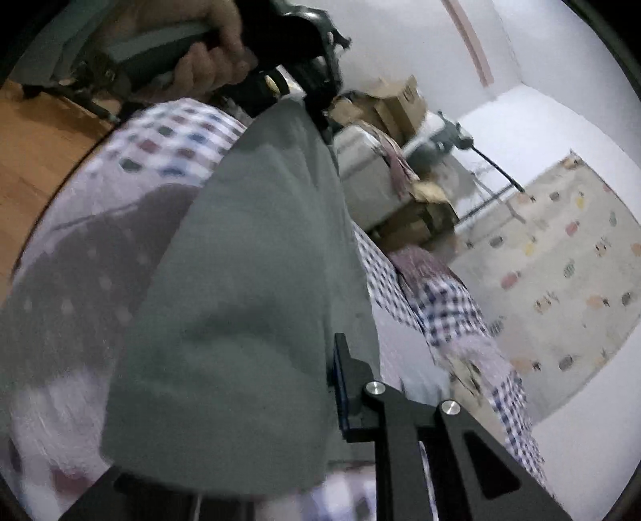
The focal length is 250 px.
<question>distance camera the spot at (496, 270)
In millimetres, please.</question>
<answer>The spot at (496, 270) sits about 1128 mm away.</answer>
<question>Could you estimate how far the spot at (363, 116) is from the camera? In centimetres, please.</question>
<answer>It's about 113.2 cm away.</answer>
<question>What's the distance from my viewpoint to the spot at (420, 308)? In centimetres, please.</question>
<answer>I'd say 78.7 cm.</answer>
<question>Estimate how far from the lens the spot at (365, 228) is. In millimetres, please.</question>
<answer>Approximately 1261 mm.</answer>
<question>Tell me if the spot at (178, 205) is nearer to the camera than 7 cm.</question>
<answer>Nope.</answer>
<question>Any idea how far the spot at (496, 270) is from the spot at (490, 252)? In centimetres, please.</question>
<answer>Looks like 11.8 cm.</answer>
